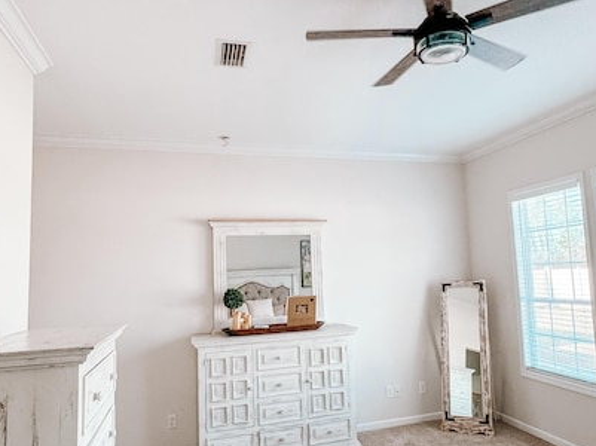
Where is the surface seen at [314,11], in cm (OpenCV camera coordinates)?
(9, -99, 213)

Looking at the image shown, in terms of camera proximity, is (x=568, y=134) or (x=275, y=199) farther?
(x=275, y=199)

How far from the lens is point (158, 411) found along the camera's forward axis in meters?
3.92

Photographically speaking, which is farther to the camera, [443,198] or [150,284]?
[443,198]

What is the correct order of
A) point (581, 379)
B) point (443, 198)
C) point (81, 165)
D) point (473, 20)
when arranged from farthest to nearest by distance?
point (443, 198) → point (81, 165) → point (581, 379) → point (473, 20)

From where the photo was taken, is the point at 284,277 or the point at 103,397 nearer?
the point at 103,397

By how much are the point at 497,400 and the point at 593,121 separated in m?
2.79

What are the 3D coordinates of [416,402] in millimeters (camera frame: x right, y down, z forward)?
(1220, 1819, 4493)

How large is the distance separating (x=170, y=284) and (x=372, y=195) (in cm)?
214

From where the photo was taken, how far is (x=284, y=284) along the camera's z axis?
4.29 meters

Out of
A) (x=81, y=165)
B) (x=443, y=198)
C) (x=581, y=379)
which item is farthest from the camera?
(x=443, y=198)

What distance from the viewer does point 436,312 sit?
4.66 meters

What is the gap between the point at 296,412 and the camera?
3.82 metres

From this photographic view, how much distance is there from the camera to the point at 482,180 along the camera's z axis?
4.62 metres

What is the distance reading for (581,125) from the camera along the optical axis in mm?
3357

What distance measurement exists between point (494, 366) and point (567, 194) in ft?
6.24

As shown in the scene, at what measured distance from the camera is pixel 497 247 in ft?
14.4

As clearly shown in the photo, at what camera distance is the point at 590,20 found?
7.16 ft

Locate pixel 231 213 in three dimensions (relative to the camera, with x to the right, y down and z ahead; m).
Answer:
(-0.60, -0.09, 4.28)

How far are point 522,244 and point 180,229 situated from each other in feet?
10.3

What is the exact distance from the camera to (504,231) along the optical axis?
169 inches

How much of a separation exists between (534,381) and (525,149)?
6.90ft

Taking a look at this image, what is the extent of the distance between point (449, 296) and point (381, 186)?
1.33 metres
